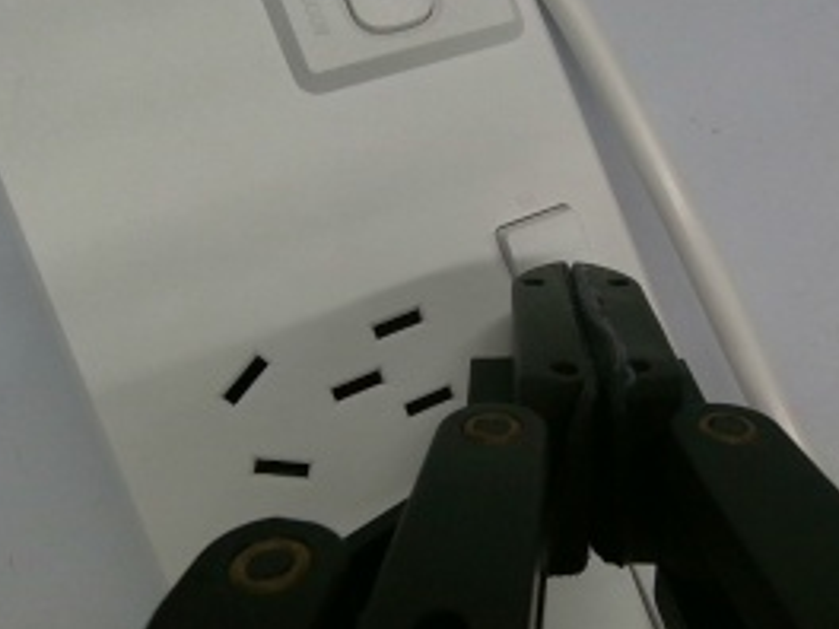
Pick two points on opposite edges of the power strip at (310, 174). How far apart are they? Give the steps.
Real span ≈ 8.3 cm
Edge pixels: (42, 282), (561, 74)
Span in the image = √((561 - 42)² + (282 - 74)²) = 559 px
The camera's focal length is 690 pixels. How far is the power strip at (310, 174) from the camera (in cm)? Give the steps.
Distance = focal length · real span / span in the image = 690 · 8.3 / 559 = 10.2 cm
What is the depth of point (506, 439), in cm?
7.0
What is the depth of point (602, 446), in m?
0.080
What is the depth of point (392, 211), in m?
0.106
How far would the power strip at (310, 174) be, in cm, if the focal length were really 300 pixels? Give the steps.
Distance = focal length · real span / span in the image = 300 · 8.3 / 559 = 4.5 cm
